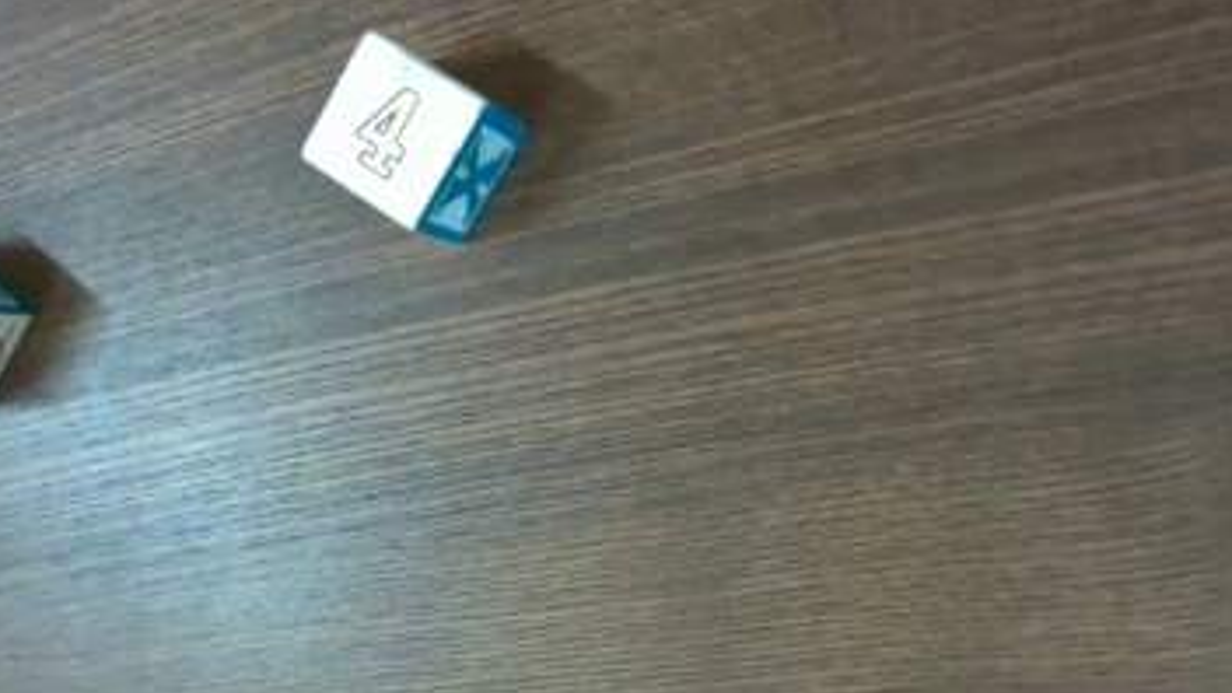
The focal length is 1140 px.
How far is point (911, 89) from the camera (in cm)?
22.8
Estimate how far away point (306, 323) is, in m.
0.272
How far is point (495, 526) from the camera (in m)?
0.262
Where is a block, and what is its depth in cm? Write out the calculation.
Location: (414, 141)
Edge pixels: (333, 95), (495, 192)
Size in the image = sqrt((495 - 333)^2 + (192 - 95)^2) = 189 px
True size: about 3.9 cm
Depth = focal length * true size / size in the image = 1140 * 3.9 / 189 = 23.5 cm
